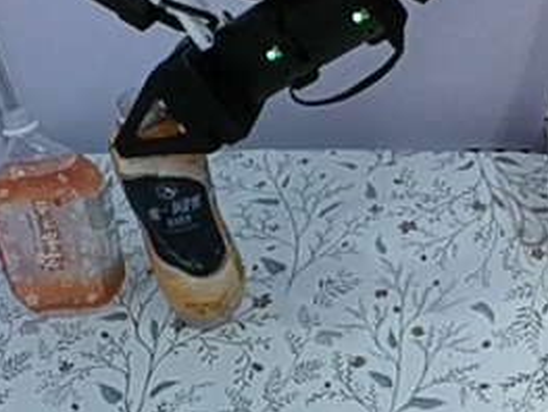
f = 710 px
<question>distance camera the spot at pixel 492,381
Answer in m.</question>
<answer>approximately 0.499 m</answer>
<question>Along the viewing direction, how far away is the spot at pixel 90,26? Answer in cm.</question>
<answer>approximately 88.7 cm</answer>
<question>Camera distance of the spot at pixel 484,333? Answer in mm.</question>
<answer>approximately 541 mm</answer>
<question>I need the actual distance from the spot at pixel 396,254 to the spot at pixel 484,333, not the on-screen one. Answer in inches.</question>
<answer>approximately 5.0 in</answer>
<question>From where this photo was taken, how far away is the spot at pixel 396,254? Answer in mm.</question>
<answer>approximately 642 mm</answer>
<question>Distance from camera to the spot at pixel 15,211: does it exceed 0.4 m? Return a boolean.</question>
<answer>true</answer>
